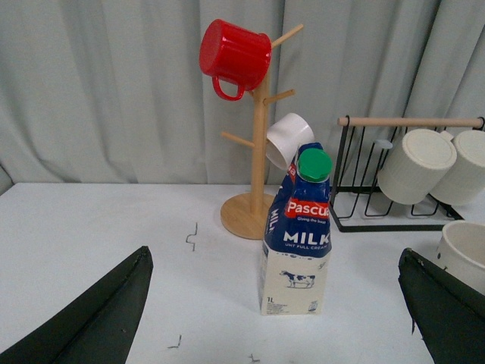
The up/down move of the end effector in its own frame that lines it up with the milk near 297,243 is 12.8 cm down.
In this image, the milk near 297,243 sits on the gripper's right.
